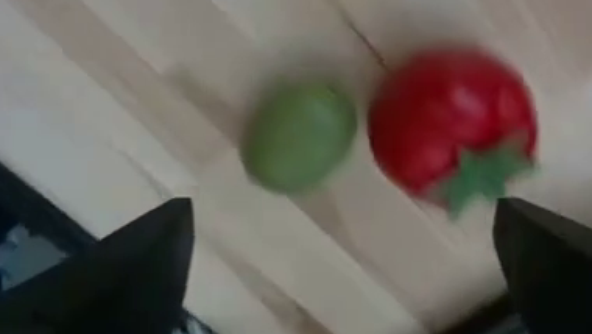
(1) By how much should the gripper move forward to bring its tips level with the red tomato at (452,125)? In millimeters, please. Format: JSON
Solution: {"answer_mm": 91}
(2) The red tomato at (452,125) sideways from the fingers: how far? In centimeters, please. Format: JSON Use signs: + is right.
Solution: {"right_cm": 4.4}
